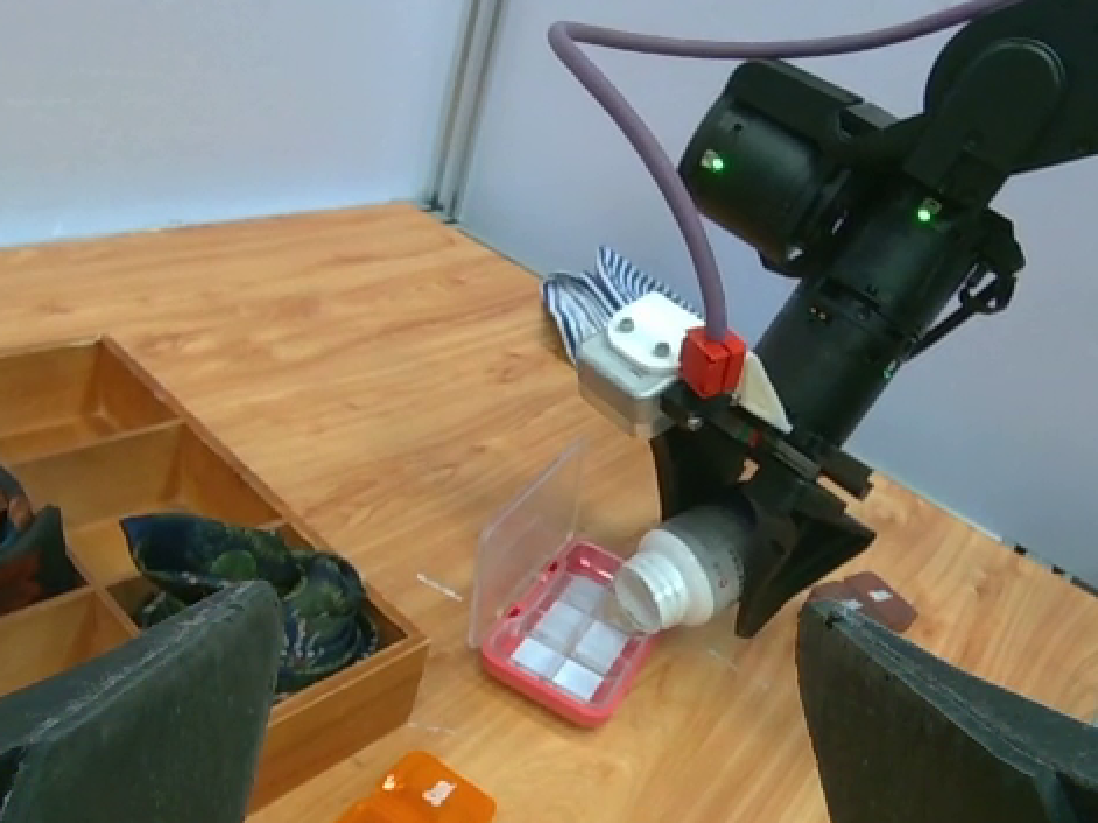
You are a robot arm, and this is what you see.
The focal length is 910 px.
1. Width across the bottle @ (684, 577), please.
Around 6.0 centimeters.
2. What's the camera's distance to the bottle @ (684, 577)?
Around 41.5 centimeters.
